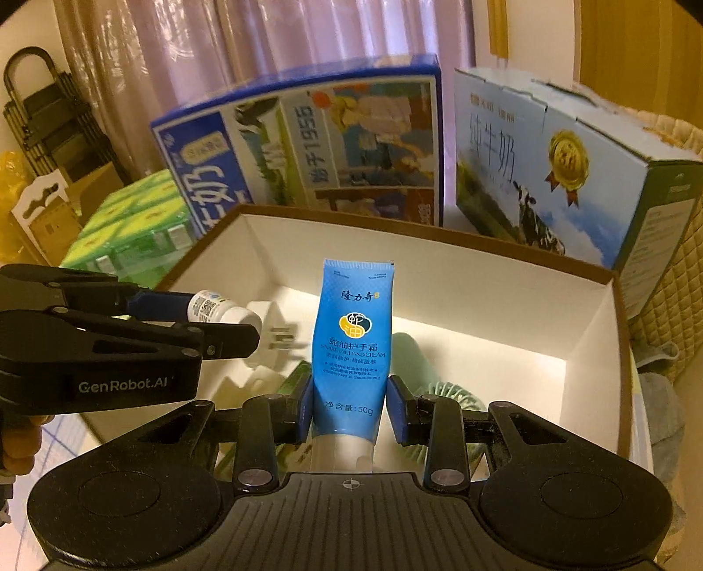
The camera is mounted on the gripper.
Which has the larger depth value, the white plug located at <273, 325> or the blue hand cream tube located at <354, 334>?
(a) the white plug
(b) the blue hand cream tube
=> a
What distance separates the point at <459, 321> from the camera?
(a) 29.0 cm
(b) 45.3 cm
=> a
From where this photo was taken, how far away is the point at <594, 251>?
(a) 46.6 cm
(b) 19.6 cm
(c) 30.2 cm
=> b
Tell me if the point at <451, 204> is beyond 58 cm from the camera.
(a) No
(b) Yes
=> a
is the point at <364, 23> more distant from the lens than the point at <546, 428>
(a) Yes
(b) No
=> a
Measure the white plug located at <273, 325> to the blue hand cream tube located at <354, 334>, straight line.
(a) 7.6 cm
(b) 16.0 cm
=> b
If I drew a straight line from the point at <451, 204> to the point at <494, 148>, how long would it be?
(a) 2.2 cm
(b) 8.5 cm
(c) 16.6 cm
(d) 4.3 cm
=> c
